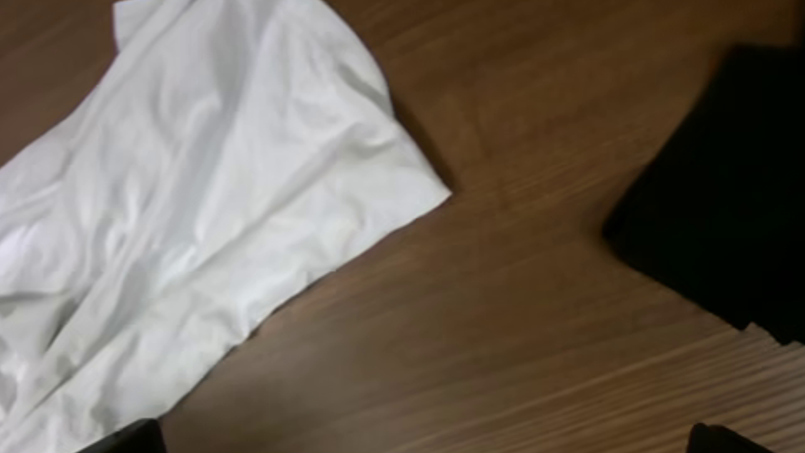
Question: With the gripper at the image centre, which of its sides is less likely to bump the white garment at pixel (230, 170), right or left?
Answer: right

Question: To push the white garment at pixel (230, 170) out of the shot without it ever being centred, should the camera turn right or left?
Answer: right

